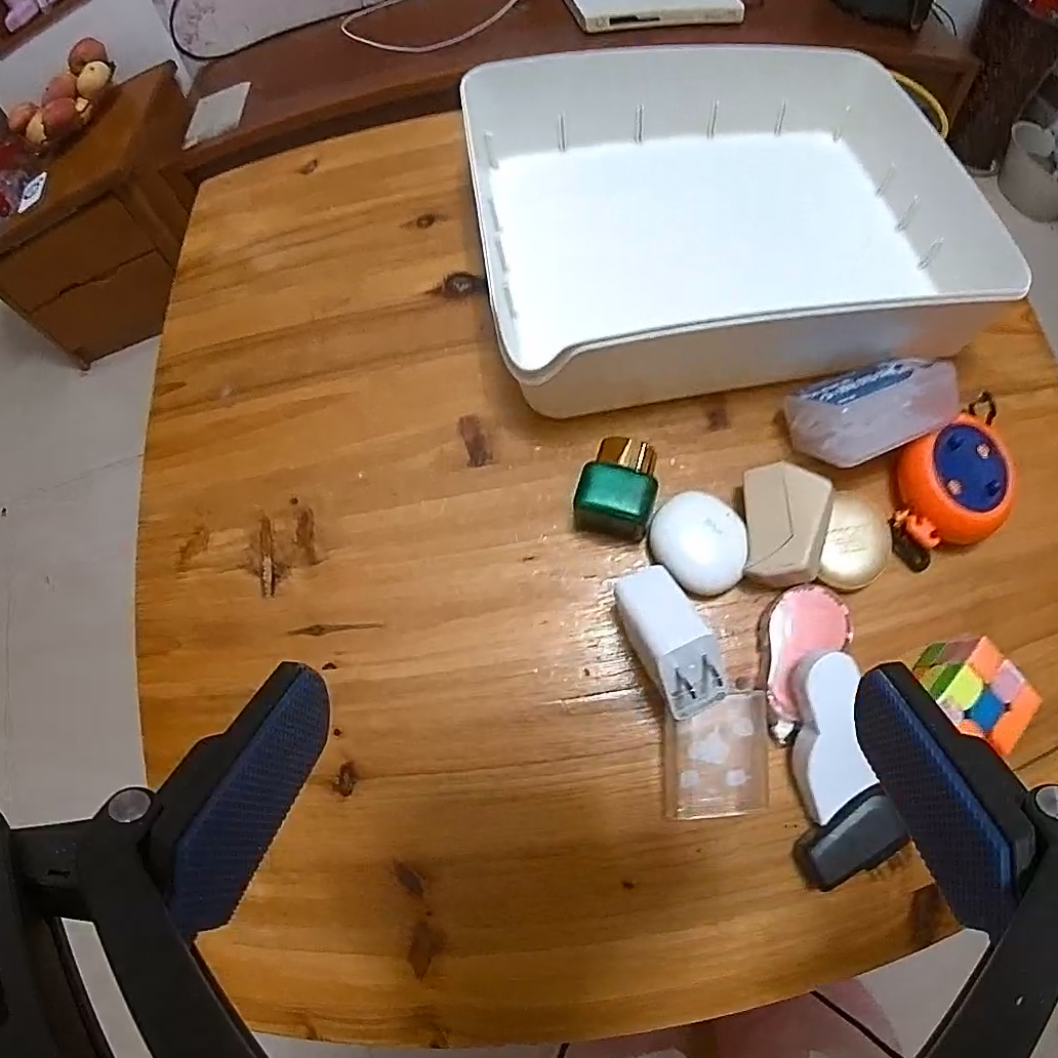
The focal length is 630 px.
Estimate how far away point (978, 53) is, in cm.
101.1
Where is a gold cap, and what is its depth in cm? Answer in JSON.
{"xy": [633, 453], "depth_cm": 31.0}
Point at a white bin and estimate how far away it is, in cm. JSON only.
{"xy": [718, 216], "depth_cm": 40.1}
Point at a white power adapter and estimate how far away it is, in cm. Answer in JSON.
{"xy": [673, 643], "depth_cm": 24.4}
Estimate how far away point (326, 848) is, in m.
0.270
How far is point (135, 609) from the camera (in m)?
0.311
